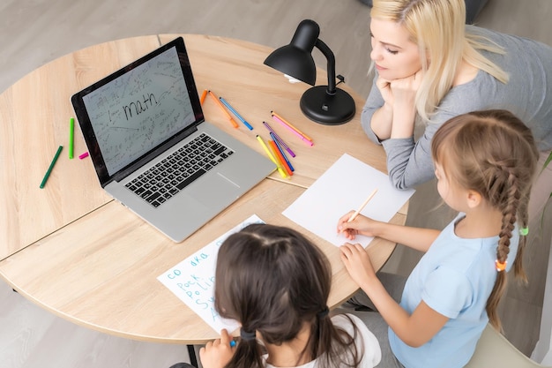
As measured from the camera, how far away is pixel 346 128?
1614mm

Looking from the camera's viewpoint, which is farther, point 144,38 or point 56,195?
point 144,38

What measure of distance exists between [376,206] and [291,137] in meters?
0.31

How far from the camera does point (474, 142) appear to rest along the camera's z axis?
1089 millimetres

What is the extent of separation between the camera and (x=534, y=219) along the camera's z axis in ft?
7.39

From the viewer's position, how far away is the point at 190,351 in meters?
1.71

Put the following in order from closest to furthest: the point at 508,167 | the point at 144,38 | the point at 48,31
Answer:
the point at 508,167, the point at 144,38, the point at 48,31

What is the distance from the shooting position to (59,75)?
5.40 feet

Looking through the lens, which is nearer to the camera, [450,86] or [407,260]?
[450,86]

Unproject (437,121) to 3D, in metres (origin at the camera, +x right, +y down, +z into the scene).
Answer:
(0.39, -0.15, 1.39)

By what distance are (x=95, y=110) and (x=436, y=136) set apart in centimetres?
73

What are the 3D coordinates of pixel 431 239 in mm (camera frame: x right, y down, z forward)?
(371, 133, 1392)

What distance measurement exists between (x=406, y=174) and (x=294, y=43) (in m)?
0.42

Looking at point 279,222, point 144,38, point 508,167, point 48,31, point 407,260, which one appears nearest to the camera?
point 508,167

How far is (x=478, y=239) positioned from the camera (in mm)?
1160

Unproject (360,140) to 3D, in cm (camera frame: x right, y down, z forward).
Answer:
(23, -12, 158)

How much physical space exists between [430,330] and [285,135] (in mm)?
638

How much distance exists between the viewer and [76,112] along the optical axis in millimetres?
1220

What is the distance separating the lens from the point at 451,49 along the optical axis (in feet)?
4.47

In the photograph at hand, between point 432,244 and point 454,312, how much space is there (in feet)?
0.67

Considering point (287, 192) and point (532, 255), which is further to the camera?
point (532, 255)

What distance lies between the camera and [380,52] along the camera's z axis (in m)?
1.42

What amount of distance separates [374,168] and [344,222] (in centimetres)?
24
